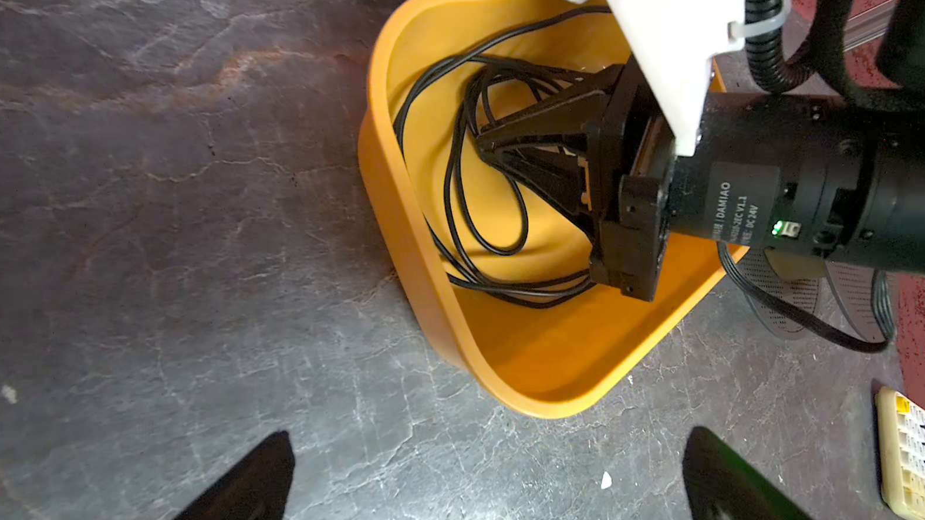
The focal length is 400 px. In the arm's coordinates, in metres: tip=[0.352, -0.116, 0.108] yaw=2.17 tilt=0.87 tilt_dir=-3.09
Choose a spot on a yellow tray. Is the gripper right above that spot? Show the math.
Yellow tray: pixel (584, 359)
Where the gripper would land: (365, 399)
Offset right in the image ≈ 0.080 m
Offset up in the image ≈ 0.016 m
Image right, in the arm's axes = (cos(yaw), sin(yaw)) = (cos(2.17), sin(2.17)) = (-0.564, 0.826)
Image up, in the arm's axes = (-sin(yaw), cos(yaw)) = (-0.826, -0.564)
Move = offset right * image right + offset up * image up = 0.080 * (-0.564, 0.826) + 0.016 * (-0.826, -0.564) = (-0.058, 0.057) m
New position = tip + move = (0.352, -0.116) + (-0.058, 0.057) = (0.294, -0.059) m
Distance to move = sqrt((-0.058)^2 + 0.057^2) = 0.081 m
Lined up (within 0.02 m)? 0.081 >= 0.02, so no
